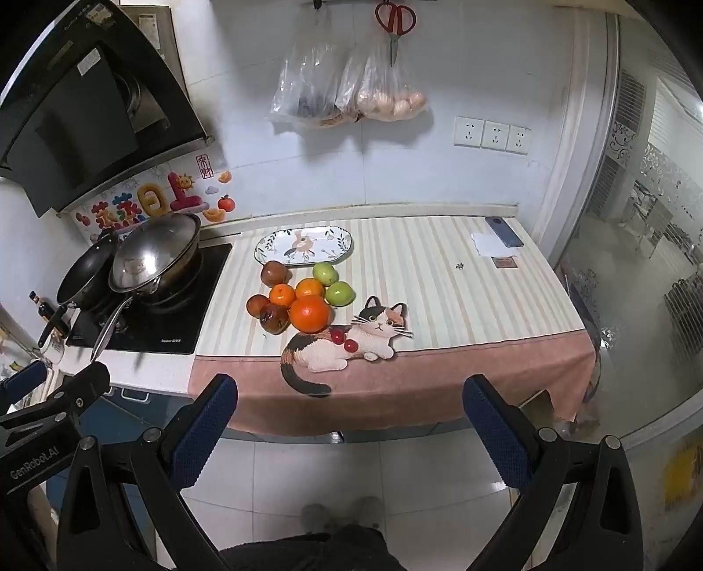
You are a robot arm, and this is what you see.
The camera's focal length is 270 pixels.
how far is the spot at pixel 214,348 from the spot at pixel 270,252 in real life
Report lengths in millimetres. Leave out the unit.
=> 325
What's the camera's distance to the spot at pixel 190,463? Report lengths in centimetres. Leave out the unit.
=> 6.6
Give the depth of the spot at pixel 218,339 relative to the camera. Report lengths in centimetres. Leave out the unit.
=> 58.0
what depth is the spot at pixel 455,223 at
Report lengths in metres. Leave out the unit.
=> 0.803
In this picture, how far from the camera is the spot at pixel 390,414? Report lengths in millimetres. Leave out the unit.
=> 546
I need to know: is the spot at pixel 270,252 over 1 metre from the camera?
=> no
